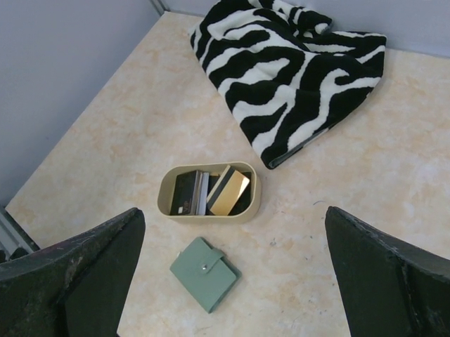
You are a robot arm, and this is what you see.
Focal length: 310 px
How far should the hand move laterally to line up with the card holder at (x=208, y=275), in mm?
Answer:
50 millimeters to the left
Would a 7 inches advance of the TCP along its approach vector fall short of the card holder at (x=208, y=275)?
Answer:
No
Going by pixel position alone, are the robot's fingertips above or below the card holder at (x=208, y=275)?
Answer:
Above
